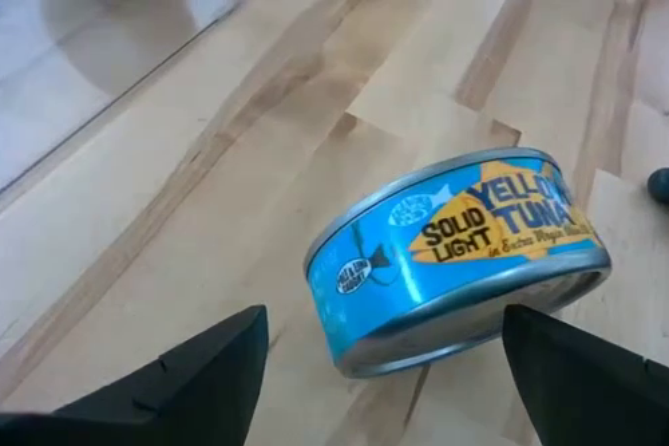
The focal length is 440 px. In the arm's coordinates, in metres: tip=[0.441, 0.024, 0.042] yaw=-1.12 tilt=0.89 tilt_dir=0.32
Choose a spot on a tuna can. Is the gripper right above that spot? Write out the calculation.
Tuna can: at (470, 240)
Spot straight below the gripper: (390, 320)
Gap right in the picture ~ 0.013 m
Gap up in the picture ~ 0.010 m
Picture right, in the arm's axes = (cos(yaw), sin(yaw)) = (cos(-1.12), sin(-1.12)) = (0.436, -0.900)
Picture up, in the arm's axes = (-sin(yaw), cos(yaw)) = (0.900, 0.436)
Move = gap right * picture right + gap up * picture up = 0.013 * (0.436, -0.900) + 0.010 * (0.900, 0.436) = (0.015, -0.007) m
Target = tip + move = (0.441, 0.024) + (0.015, -0.007) = (0.456, 0.017) m
Length of the move = sqrt(0.015**2 + (-0.007)**2) = 0.017 m
Lined up (within 0.02 m)? 0.017 < 0.02, so yes
